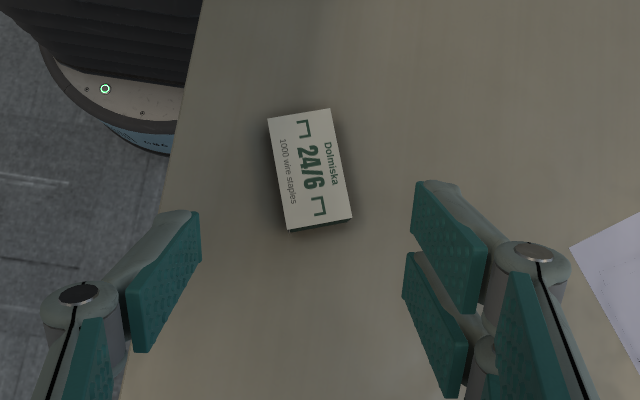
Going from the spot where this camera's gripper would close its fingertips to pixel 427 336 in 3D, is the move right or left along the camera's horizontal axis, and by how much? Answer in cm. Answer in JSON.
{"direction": "right", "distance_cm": 3.6}

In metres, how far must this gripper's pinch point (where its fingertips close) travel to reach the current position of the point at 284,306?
0.105

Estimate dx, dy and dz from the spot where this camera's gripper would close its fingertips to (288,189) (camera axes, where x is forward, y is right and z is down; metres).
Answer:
(0.090, -0.012, -0.024)

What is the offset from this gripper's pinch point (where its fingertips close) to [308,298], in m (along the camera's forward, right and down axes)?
(0.098, -0.002, 0.035)

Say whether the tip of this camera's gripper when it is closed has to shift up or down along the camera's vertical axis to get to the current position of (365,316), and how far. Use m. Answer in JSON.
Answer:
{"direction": "down", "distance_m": 0.045}

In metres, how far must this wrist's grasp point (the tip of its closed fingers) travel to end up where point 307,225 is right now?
0.087

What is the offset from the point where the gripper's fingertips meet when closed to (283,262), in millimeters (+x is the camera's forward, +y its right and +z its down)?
(101, -15, 16)

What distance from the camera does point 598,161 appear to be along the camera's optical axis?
0.246 m

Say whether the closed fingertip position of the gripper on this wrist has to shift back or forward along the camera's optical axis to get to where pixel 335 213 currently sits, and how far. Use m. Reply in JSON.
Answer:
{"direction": "forward", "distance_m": 0.088}

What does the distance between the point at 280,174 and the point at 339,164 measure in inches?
1.25

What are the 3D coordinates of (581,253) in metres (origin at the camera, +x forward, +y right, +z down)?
(0.236, 0.148, 0.030)

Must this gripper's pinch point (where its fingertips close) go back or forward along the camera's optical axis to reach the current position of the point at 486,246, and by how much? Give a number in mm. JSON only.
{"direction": "back", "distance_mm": 36}

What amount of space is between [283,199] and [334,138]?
0.043m

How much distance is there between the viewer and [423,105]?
0.248 metres

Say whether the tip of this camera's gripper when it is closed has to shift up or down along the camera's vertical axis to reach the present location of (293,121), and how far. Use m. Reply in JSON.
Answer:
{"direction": "up", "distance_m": 0.061}

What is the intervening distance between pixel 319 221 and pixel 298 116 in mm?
58

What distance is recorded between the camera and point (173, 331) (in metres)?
0.222

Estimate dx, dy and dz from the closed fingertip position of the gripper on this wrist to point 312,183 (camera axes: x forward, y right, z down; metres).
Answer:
(0.091, 0.001, -0.027)

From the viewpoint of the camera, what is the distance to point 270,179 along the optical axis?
0.237m

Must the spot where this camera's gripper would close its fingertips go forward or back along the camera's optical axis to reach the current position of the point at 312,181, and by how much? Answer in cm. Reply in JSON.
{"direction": "forward", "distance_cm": 9.1}
